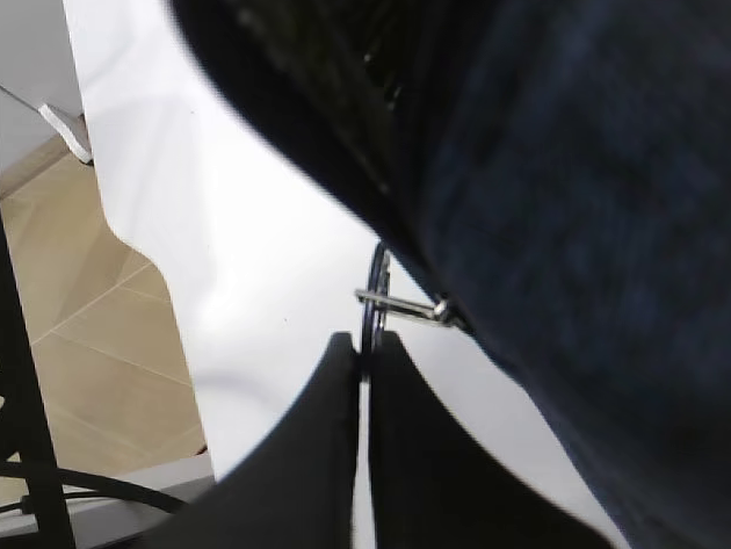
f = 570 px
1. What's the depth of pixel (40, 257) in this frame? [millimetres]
1467
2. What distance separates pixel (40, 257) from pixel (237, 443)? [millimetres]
1480
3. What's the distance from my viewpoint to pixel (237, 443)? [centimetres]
21.5
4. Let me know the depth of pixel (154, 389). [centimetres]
116.2
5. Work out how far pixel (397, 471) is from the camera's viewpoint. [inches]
2.8
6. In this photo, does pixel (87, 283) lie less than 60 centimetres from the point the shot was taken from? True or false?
false
